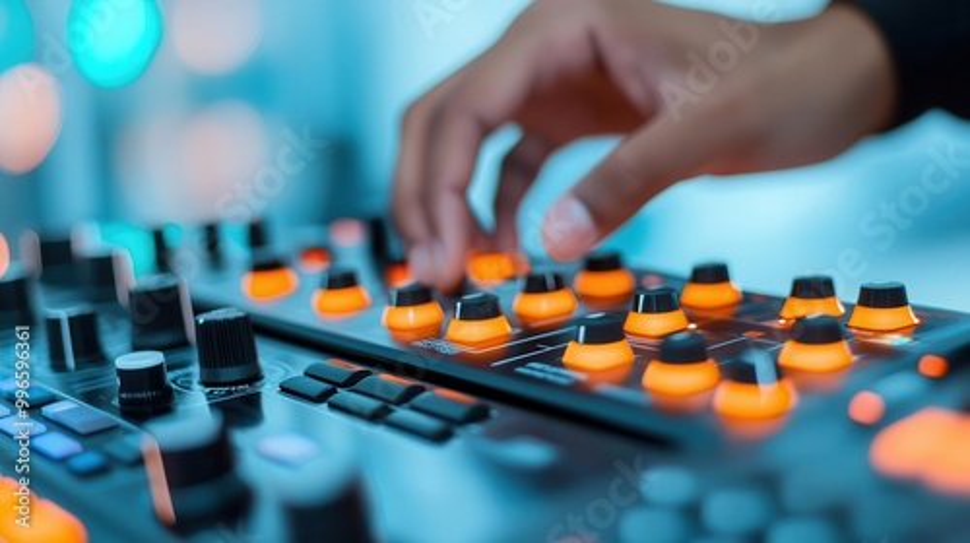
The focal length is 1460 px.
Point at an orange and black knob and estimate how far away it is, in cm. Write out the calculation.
Position in the image: (753, 388)
Endpoints: (718, 388), (792, 388)
Span in the image = 792 - 718 = 74 px
Actual span: about 1.8 cm
Depth = focal length * actual span / span in the image = 1460 * 1.8 / 74 = 35.5 cm
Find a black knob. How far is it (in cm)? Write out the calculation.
Position in the image: (193, 470)
Endpoints: (175, 415), (210, 522)
Span in the image = sqrt((210 - 175)^2 + (522 - 415)^2) = 113 px
Actual span: about 2.6 cm
Depth = focal length * actual span / span in the image = 1460 * 2.6 / 113 = 33.6 cm
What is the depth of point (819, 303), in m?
0.45
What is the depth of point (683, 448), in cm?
34.3
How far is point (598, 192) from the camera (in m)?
0.53
